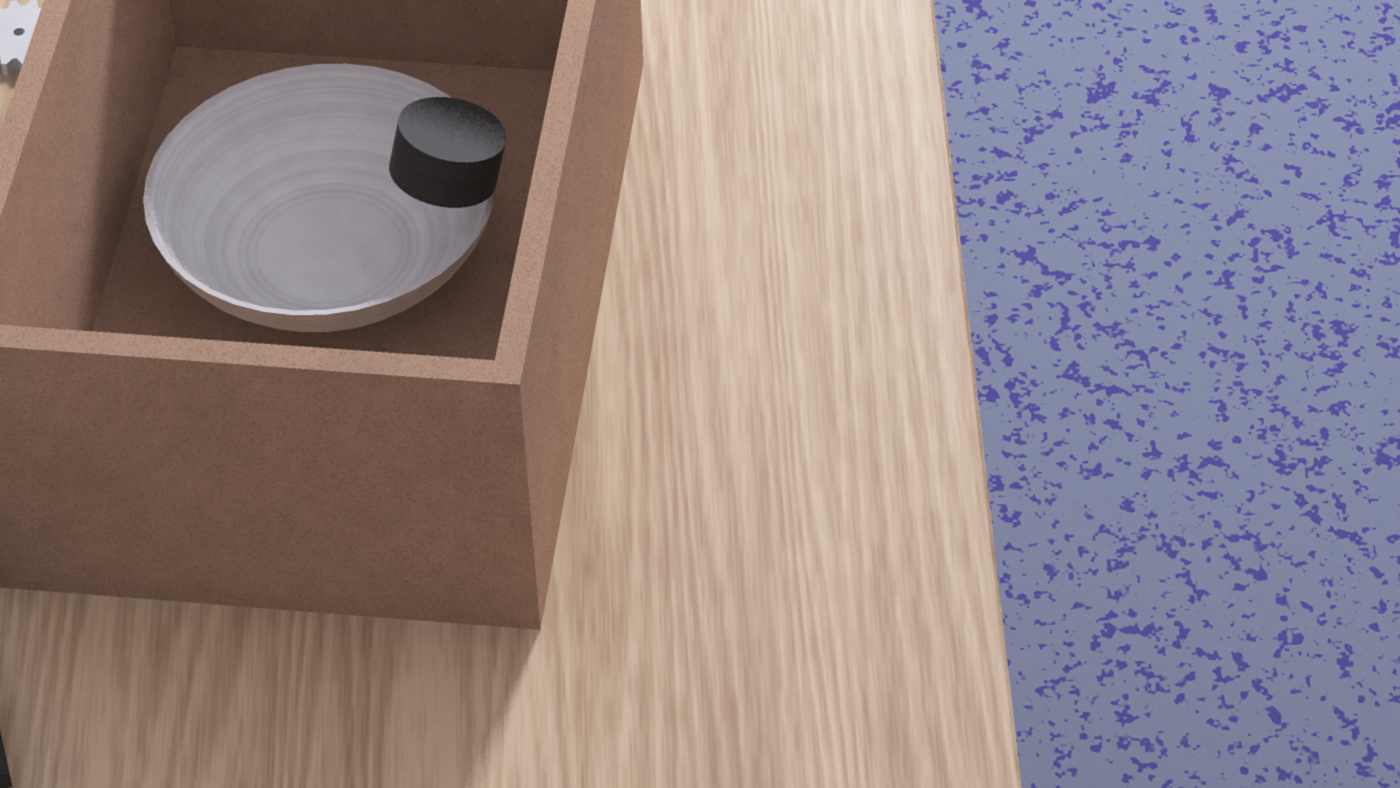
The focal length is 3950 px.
### Give me the direct distance from point [811, 407] to the cylinder located at [447, 152].
About 0.2 m apart.

### Depth of the bowl located at [303, 202] from the viewer?
The depth is 2.0 m.

### How far is point [433, 113] away from point [194, 107]?
Roughly 0.2 m in a straight line.

### whether point [194, 107] is farther from the viewer than point [183, 464]
Answer yes or no.
yes

